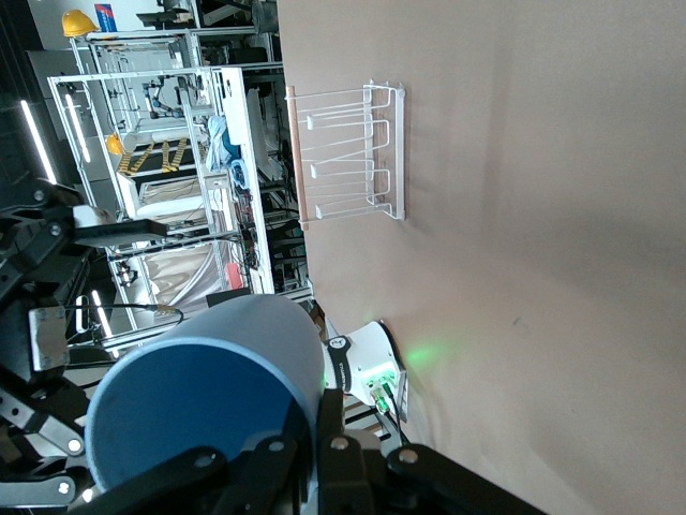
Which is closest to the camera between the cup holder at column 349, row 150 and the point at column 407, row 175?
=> the point at column 407, row 175
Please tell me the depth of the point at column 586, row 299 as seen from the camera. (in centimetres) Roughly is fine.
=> 41 centimetres
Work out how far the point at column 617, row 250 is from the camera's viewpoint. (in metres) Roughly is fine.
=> 0.37 metres
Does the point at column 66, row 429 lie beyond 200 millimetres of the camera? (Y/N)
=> Y
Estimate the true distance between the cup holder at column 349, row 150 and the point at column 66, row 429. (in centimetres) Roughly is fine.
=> 71 centimetres
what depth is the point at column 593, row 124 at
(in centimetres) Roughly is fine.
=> 37 centimetres
